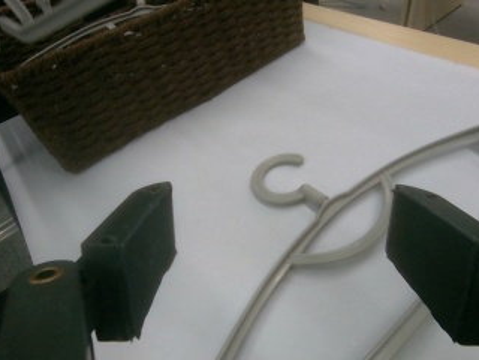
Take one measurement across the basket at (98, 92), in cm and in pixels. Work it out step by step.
True size ≈ 33.1 cm
Edges: (15, 109), (284, 53)
Size in the image = √((284 - 15)² + (109 - 53)²) = 275 px
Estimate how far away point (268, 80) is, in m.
0.430
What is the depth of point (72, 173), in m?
0.368
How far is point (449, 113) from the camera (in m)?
0.332
